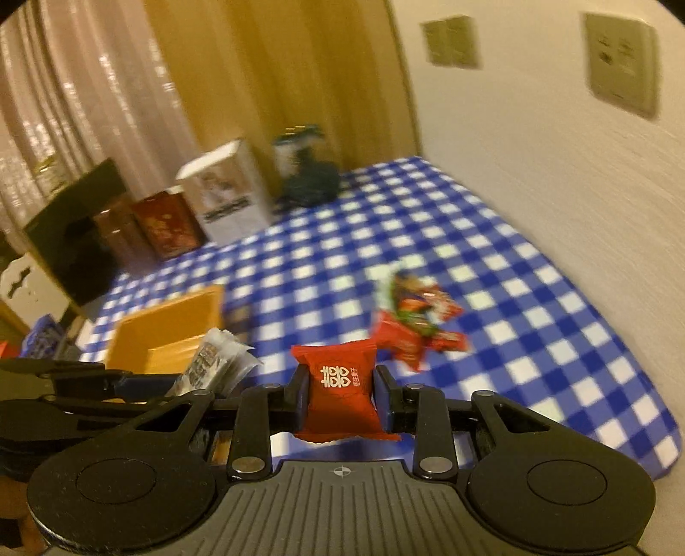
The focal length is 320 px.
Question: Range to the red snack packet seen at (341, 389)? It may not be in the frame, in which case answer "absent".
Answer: 121 mm

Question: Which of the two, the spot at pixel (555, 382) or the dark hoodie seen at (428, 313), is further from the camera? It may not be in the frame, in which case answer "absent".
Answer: absent

